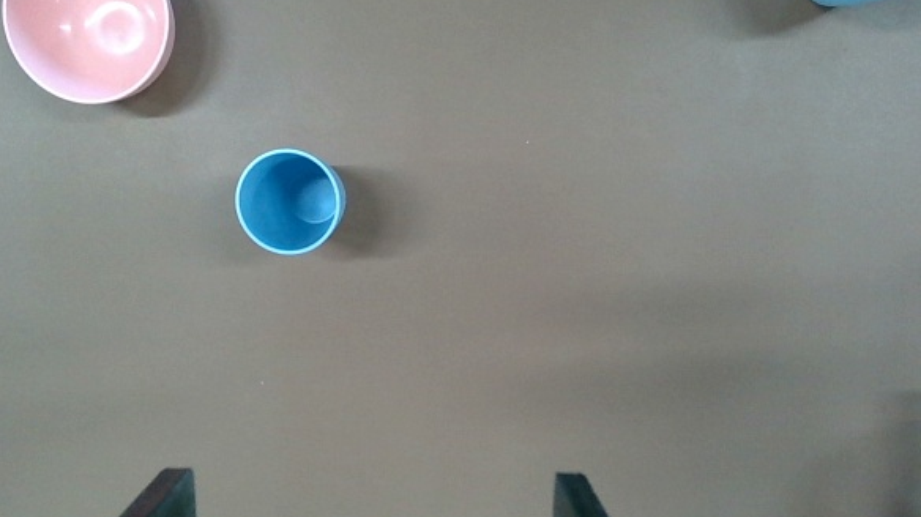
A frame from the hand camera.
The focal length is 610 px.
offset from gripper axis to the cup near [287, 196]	left by 10.5cm and up by 7.7cm
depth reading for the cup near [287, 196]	55.0cm
